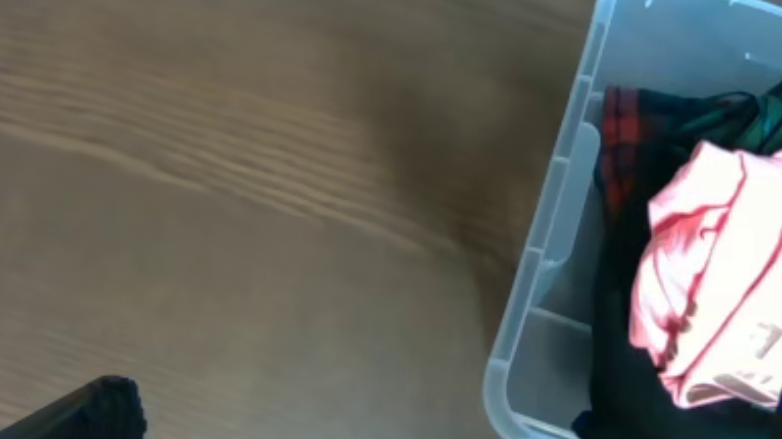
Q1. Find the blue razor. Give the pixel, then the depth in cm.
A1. Can't see any blue razor.

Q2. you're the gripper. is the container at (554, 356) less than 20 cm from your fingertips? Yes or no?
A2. No.

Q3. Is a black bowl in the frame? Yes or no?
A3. No.

